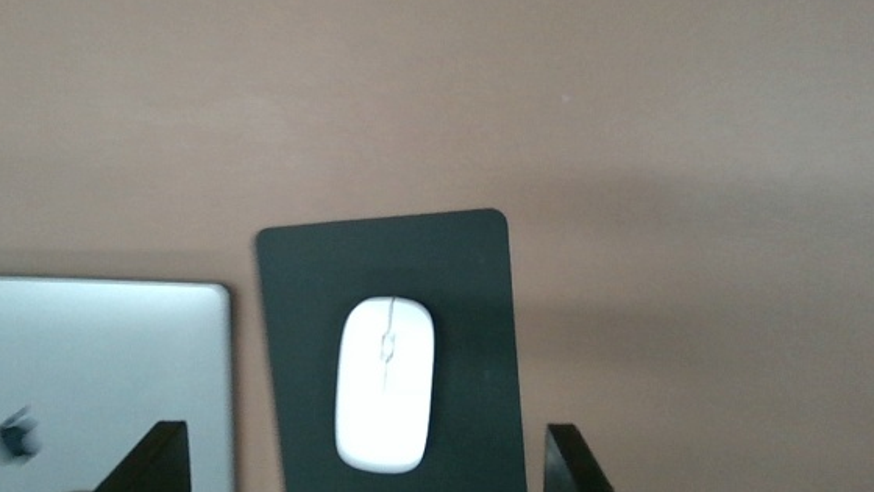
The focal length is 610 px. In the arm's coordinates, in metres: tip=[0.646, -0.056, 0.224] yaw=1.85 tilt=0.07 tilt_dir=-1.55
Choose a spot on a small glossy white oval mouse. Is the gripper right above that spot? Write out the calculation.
Small glossy white oval mouse: pixel (387, 338)
Spot straight below the gripper: (410, 305)
Gap right in the image ≈ -0.013 m
Gap up in the image ≈ -0.019 m
Image right, in the arm's axes = (cos(yaw), sin(yaw)) = (cos(1.85), sin(1.85)) = (-0.276, 0.961)
Image up, in the arm's axes = (-sin(yaw), cos(yaw)) = (-0.961, -0.276)
Move = gap right × image right + gap up × image up = -0.013 × (-0.276, 0.961) + (-0.019) × (-0.961, -0.276) = (0.022, -0.007) m
Target = tip + move = (0.646, -0.056) + (0.022, -0.007) = (0.668, -0.063) m
Length of the move = √(0.022² + (-0.007)²) = 0.023 m
Lined up (within 0.02 m)? 0.023 ≥ 0.02, so no
